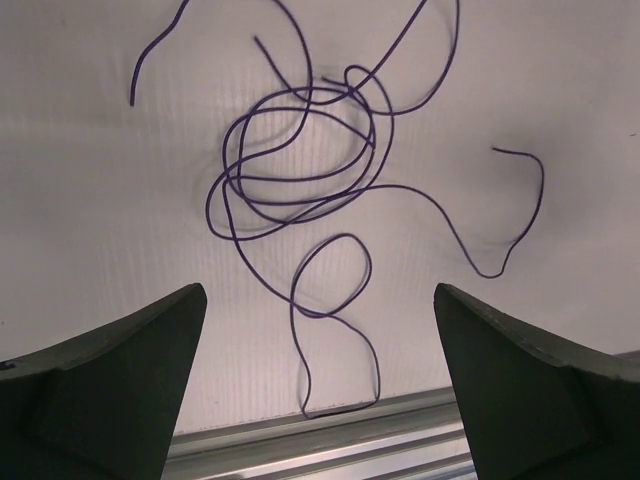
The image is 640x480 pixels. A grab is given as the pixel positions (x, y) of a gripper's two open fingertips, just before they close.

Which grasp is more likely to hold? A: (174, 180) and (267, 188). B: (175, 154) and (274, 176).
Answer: A

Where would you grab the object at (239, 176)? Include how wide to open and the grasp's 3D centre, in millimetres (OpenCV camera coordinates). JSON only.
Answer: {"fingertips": [[188, 180], [255, 185]], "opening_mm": 35, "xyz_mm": [-53, -33, 207]}

